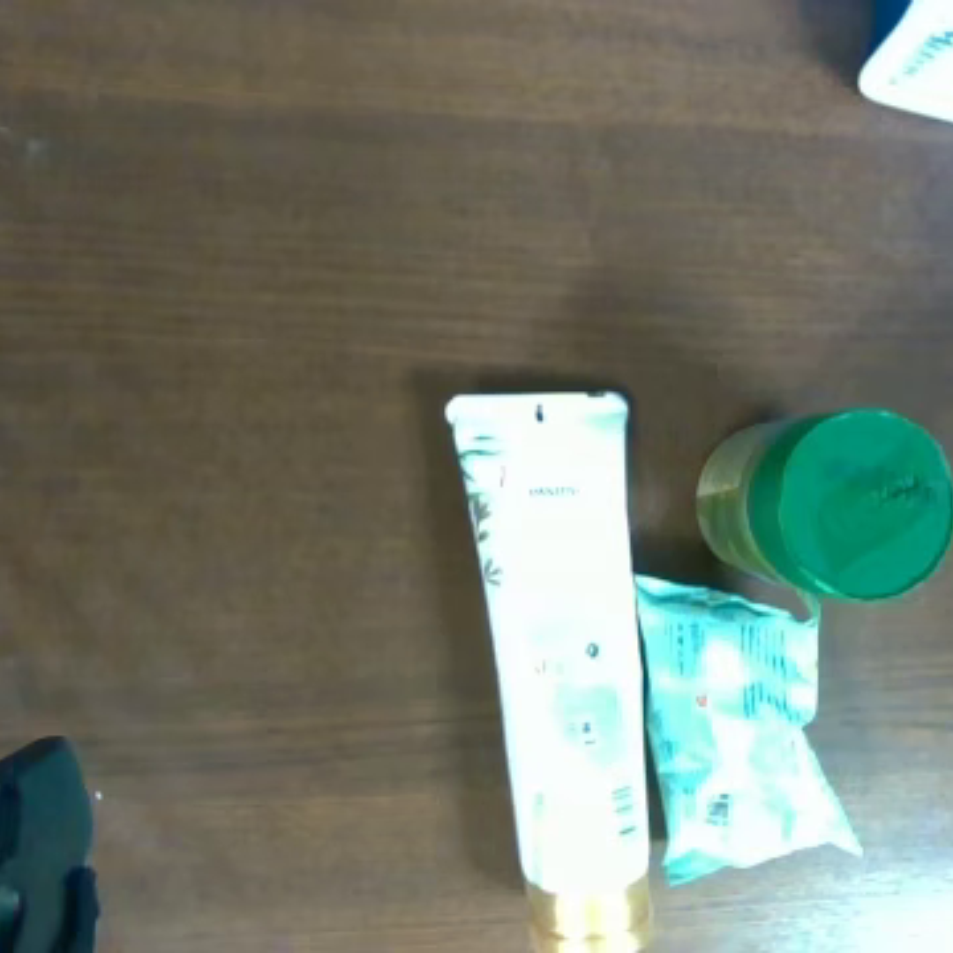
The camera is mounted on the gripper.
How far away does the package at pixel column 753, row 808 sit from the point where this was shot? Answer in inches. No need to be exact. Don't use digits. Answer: Thirteen inches
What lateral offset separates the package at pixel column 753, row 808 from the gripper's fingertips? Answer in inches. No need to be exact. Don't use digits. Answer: Four inches right
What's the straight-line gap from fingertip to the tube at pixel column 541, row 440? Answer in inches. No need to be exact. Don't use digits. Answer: Ten inches
